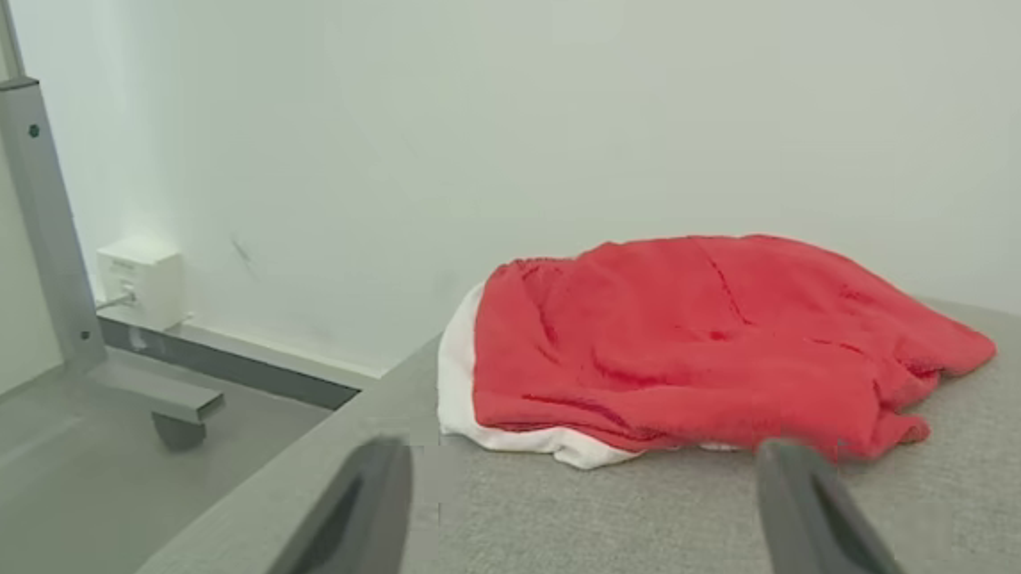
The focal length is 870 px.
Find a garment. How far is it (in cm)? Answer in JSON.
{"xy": [697, 341], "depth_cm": 40.8}
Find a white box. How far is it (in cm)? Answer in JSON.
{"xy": [139, 280], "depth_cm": 103.9}
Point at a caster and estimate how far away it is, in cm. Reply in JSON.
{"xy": [170, 403], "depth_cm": 95.0}
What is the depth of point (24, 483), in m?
0.96
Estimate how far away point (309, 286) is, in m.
0.98
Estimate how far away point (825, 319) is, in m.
0.42
